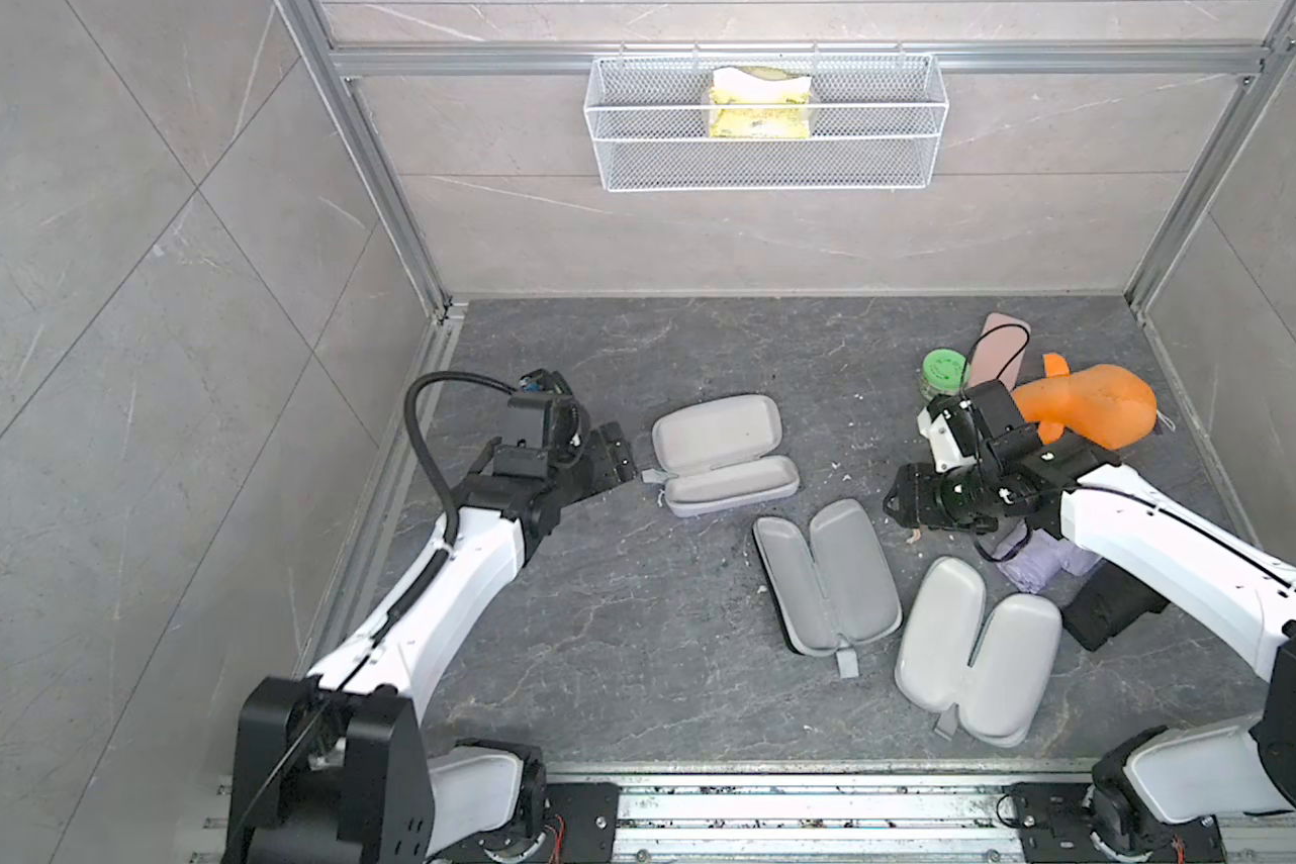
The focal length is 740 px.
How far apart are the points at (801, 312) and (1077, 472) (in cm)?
66.9
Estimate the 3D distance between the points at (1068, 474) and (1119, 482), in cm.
3.8
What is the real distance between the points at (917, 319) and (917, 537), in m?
0.39
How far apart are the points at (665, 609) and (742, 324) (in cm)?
48.0
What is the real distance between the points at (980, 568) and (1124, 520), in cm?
40.8
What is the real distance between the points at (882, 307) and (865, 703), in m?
0.62
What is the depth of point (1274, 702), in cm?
44.6
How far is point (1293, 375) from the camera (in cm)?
93.6
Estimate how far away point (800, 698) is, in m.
0.83
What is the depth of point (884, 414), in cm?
108.6
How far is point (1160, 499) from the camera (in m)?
0.56
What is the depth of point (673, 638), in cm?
87.8
